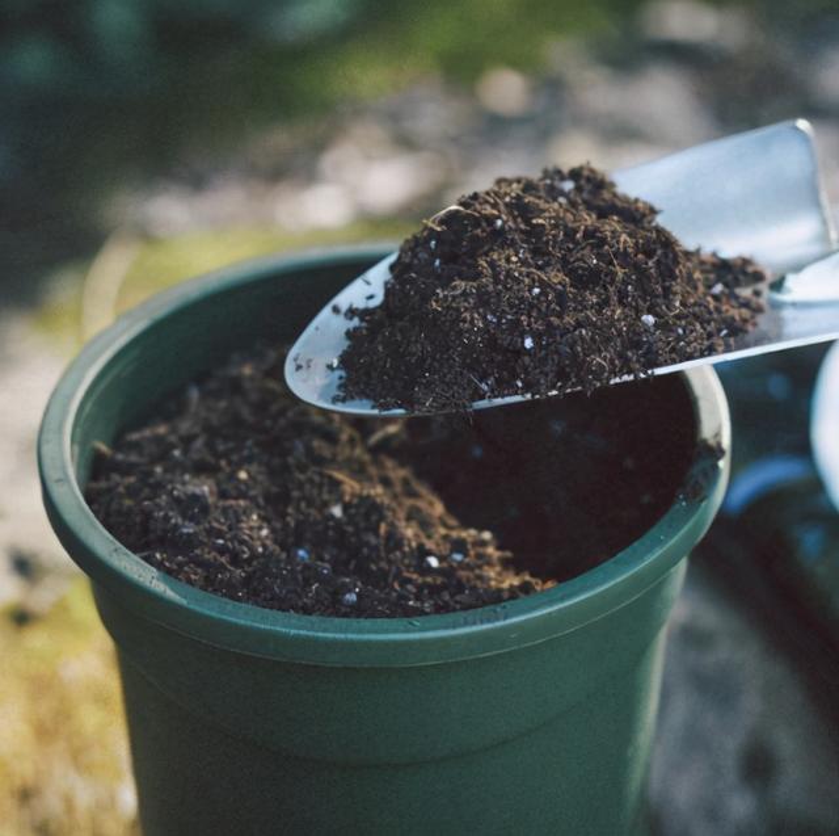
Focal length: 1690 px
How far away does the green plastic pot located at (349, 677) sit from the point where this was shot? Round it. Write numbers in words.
forty-seven centimetres
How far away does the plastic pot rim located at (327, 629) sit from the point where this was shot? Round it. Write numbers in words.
forty-six centimetres
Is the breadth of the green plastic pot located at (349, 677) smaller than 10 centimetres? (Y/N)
N
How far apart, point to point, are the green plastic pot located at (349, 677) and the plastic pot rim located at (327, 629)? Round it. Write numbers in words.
two centimetres
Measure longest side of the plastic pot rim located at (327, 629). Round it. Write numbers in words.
eighteen centimetres
